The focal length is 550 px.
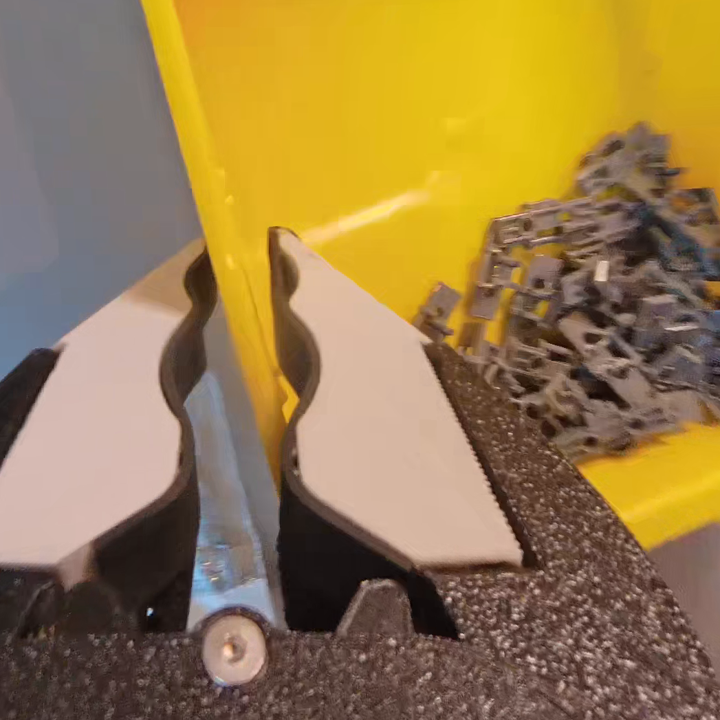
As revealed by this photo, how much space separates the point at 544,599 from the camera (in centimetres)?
6.9

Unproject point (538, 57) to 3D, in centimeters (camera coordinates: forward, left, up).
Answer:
(22.1, -6.6, 11.9)

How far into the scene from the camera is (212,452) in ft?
0.670

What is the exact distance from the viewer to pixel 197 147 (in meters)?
0.096

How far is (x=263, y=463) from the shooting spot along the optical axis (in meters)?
0.213

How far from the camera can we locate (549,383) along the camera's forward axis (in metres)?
0.241

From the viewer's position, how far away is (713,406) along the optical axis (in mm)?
247

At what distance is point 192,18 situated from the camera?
0.165 metres

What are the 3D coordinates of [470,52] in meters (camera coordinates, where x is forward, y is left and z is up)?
(0.210, -0.039, 0.117)

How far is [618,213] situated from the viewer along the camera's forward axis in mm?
241

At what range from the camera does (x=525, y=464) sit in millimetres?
84

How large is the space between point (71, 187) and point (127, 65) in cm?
4.6

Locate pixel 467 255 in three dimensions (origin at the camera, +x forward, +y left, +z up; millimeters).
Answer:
(229, -40, 43)
